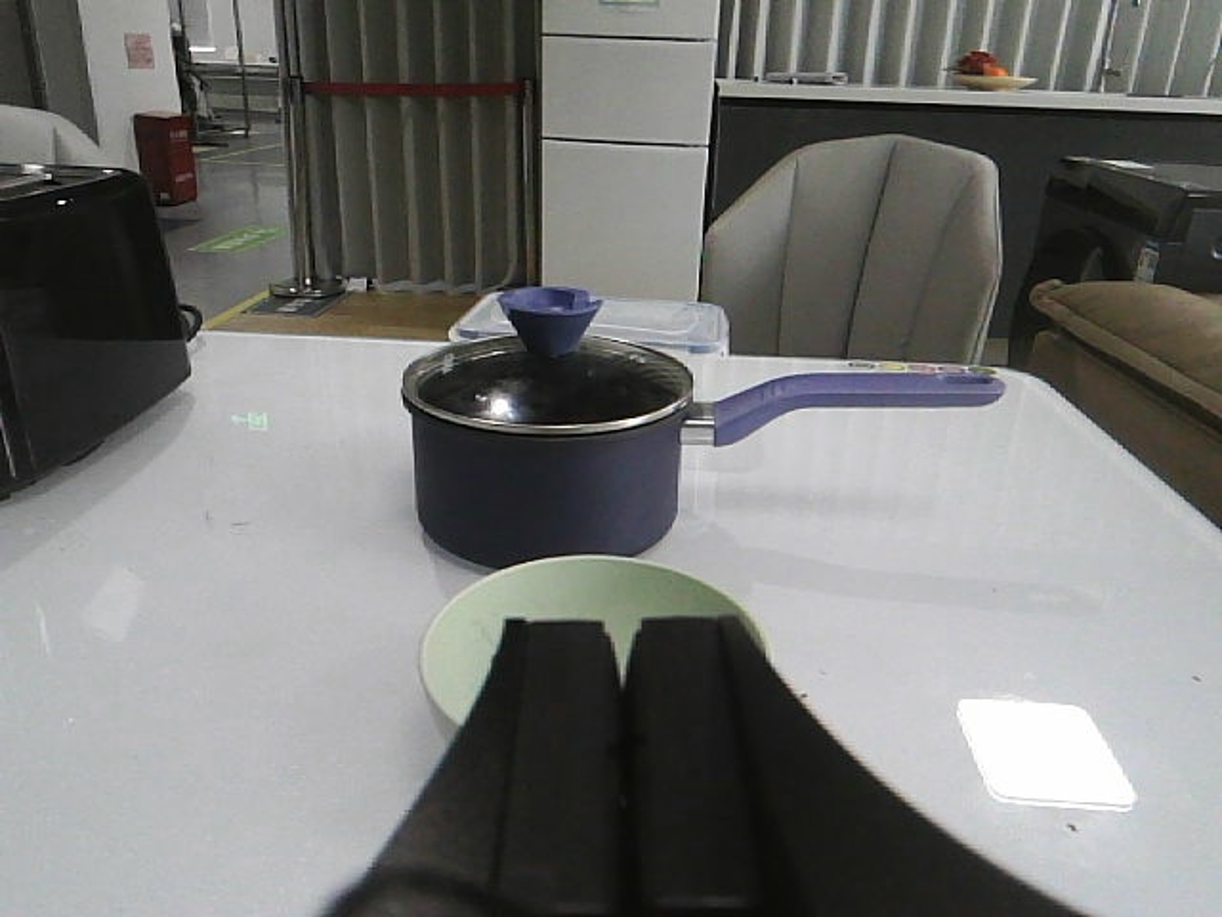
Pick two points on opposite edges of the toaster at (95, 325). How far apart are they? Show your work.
Real span ≈ 19.5 cm
Endpoints: (95, 169), (95, 446)
Apparent span = 446 - 169 = 277 px
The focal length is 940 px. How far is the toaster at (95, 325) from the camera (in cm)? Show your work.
Depth = focal length × real span / apparent span = 940 × 19.5 / 277 = 66.2 cm
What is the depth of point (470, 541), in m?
0.529
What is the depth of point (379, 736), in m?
0.403
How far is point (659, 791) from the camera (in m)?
0.087
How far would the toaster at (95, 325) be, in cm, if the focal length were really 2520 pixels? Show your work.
Depth = focal length × real span / apparent span = 2520 × 19.5 / 277 = 177.4 cm
